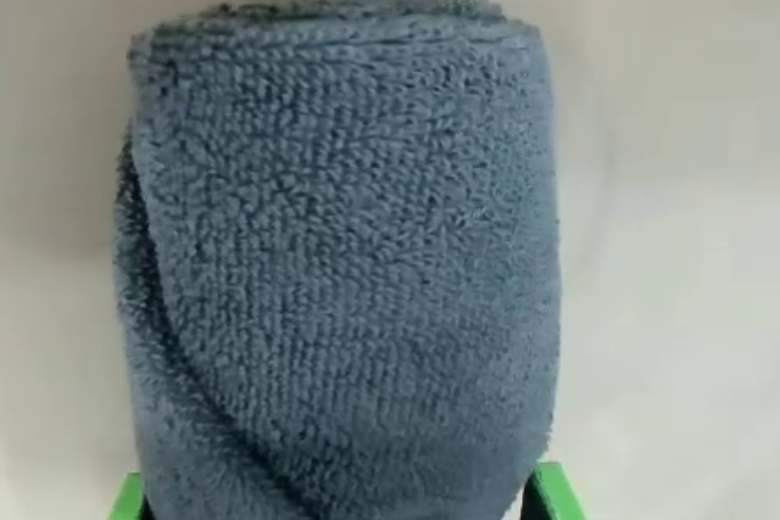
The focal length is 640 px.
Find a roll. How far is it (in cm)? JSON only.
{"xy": [337, 352], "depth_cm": 9.3}
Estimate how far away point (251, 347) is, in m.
0.092
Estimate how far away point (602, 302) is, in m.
0.207
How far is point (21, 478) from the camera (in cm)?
16.7
